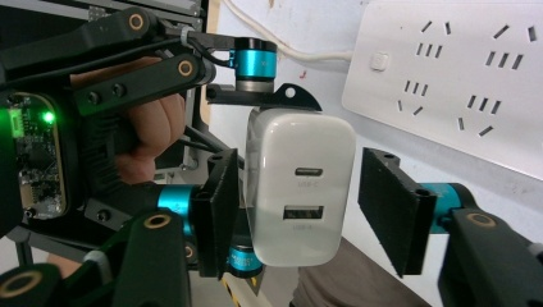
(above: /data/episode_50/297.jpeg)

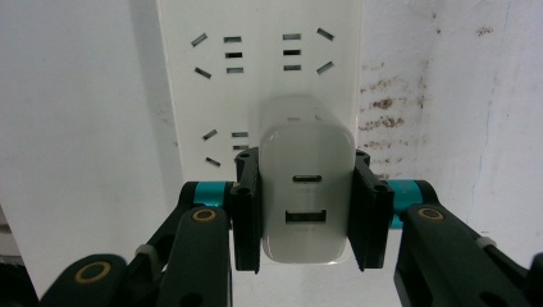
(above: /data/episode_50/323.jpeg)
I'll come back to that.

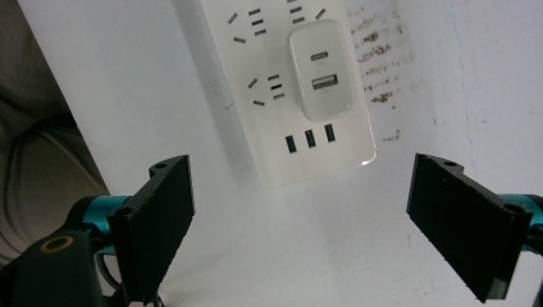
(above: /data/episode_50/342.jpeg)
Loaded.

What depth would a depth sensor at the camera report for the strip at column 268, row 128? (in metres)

about 0.192m

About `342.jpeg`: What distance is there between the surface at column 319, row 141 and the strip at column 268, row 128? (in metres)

about 0.037m

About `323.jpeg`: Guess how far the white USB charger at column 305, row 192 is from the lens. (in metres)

about 0.087m

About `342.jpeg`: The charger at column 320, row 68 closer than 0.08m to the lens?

no

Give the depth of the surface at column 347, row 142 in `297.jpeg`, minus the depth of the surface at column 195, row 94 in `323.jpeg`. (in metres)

-0.061m

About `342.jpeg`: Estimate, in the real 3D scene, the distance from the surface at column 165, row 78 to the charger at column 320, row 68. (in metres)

about 0.117m

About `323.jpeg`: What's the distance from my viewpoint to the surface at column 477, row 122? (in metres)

about 0.157m

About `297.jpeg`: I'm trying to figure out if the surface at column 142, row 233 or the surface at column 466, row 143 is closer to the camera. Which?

the surface at column 142, row 233

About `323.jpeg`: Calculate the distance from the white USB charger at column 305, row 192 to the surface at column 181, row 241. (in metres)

about 0.041m

